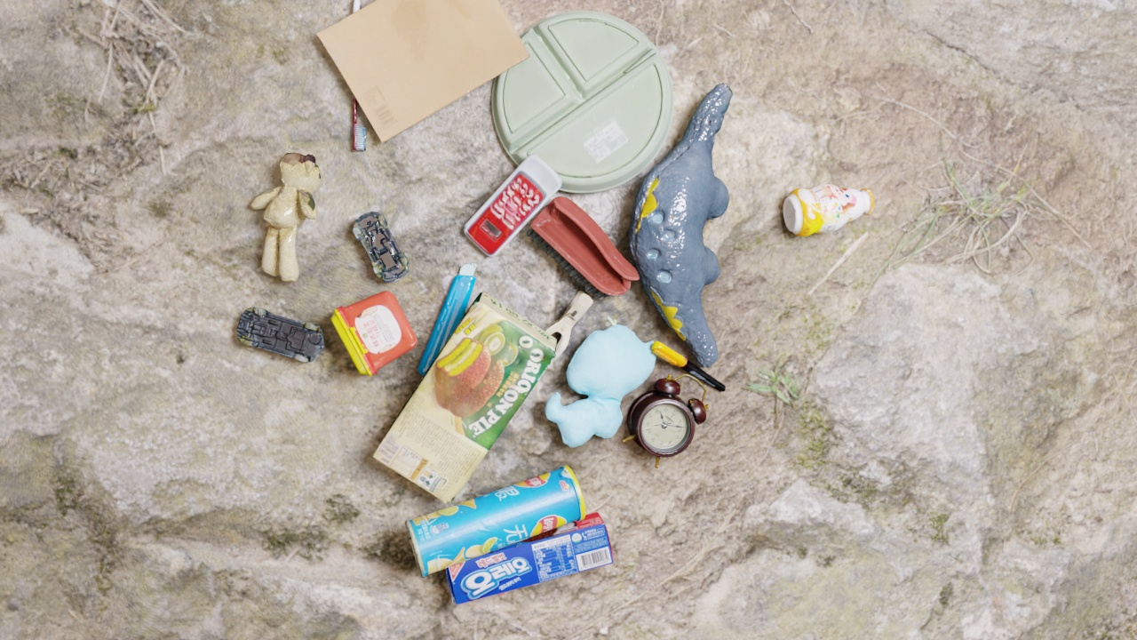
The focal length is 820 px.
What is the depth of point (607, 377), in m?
1.006
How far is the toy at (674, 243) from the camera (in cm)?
101.7
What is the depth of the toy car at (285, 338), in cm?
99.6
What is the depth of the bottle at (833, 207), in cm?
105.0
